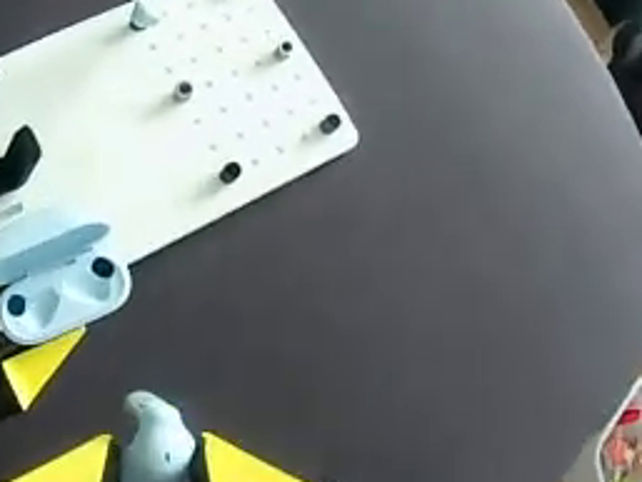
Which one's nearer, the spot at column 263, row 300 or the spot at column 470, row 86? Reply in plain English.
In this photo, of the spot at column 263, row 300 and the spot at column 470, row 86, the one closer to the camera is the spot at column 263, row 300.
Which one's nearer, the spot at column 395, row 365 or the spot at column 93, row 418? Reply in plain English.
In this photo, of the spot at column 395, row 365 and the spot at column 93, row 418, the one closer to the camera is the spot at column 93, row 418.
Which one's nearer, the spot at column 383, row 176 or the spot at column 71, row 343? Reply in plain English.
In this photo, of the spot at column 383, row 176 and the spot at column 71, row 343, the one closer to the camera is the spot at column 71, row 343.
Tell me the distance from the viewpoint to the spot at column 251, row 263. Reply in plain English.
From where the picture was taken, the spot at column 251, row 263 is about 325mm away.
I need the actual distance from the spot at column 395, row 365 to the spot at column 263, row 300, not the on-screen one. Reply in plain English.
The spot at column 395, row 365 and the spot at column 263, row 300 sit about 105mm from each other.
